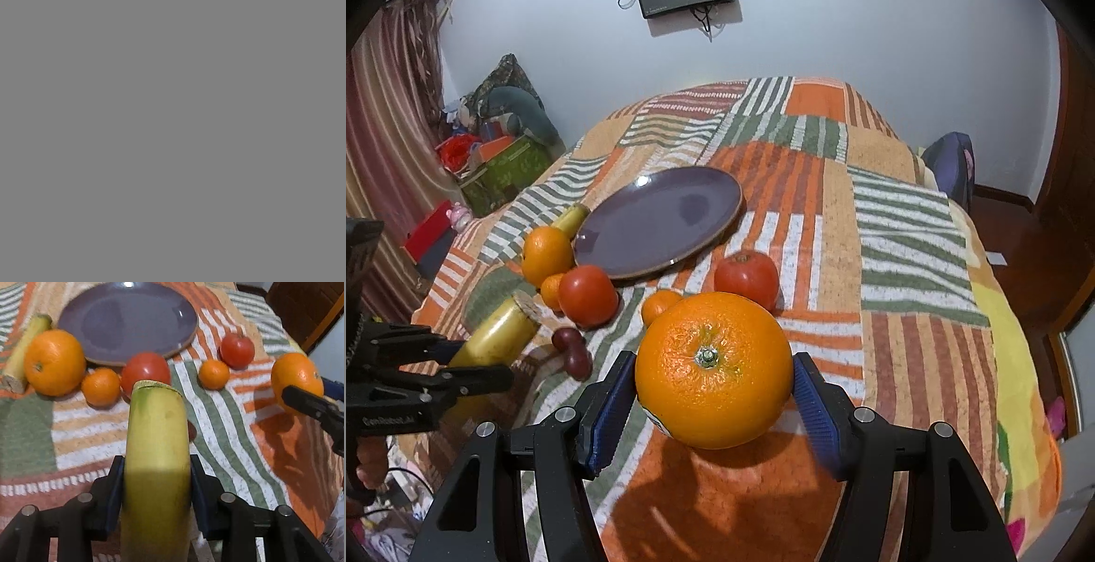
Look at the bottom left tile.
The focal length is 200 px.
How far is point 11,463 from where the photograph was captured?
0.132m

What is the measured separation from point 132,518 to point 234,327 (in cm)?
28.8

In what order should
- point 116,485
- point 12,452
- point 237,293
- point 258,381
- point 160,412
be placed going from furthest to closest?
point 237,293
point 258,381
point 12,452
point 160,412
point 116,485

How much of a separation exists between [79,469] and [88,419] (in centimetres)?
5.0

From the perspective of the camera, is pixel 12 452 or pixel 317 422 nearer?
pixel 12 452

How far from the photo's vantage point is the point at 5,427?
147mm

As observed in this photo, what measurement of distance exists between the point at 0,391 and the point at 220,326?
1.033ft

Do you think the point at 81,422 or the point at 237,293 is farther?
the point at 237,293

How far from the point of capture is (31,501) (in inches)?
4.89

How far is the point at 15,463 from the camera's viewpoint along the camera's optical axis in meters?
0.134

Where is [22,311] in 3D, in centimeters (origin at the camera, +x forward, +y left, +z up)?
(22.2, 25.6, 18.8)

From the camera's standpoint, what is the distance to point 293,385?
0.464ft

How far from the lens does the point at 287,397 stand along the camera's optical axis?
146mm

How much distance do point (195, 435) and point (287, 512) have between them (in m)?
0.121

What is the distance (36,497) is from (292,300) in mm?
2273

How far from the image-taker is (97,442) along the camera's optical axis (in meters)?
0.157

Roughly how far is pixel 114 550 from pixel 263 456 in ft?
0.531

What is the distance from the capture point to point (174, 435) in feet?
0.354

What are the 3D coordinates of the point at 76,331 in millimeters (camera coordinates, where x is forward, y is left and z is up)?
(208, 121, 114)

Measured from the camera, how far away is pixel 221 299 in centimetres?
31.0

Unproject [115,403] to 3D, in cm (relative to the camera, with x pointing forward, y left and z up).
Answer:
(18.4, 5.6, 1.8)

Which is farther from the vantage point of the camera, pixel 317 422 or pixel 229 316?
pixel 229 316

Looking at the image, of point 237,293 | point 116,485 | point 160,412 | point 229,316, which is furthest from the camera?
point 237,293
